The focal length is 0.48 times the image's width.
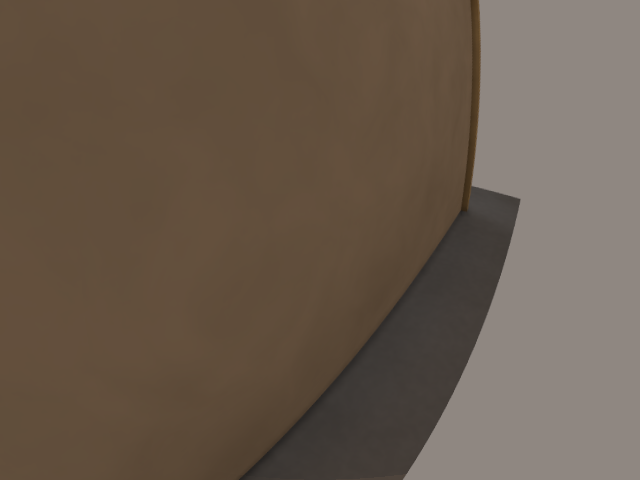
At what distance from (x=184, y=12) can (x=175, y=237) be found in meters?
0.357

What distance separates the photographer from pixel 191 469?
61.4cm

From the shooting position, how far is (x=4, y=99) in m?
0.189

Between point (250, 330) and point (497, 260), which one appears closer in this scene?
point (250, 330)

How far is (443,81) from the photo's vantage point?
48.04 inches

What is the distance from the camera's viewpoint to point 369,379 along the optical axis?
1.150 metres

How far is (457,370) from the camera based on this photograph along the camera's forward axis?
1.118m

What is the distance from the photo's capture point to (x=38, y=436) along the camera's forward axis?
28.2cm

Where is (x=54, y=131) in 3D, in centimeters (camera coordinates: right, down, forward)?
(-32.8, -13.4, 25.9)

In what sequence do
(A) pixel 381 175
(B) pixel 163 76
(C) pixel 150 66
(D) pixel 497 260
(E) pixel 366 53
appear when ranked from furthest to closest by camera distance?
(D) pixel 497 260 → (A) pixel 381 175 → (E) pixel 366 53 → (B) pixel 163 76 → (C) pixel 150 66

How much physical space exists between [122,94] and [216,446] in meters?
0.846

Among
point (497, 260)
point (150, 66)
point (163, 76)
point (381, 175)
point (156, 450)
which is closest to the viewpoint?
point (150, 66)

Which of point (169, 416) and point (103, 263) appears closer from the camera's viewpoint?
point (103, 263)

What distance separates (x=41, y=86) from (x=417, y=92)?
1.124 meters

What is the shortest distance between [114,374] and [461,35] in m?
2.010

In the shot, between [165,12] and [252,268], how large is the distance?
0.500 meters

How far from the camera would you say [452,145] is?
1.568 meters

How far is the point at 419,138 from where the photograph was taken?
3.740 ft

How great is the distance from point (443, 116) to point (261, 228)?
1170mm

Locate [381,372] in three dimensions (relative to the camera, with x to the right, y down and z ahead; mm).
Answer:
(256, 551, 1171)

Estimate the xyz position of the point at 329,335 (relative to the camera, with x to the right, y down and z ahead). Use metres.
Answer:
(0.032, 0.322, 0.994)

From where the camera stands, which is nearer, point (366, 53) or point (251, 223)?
point (251, 223)

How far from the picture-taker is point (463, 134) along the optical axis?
1.732 m
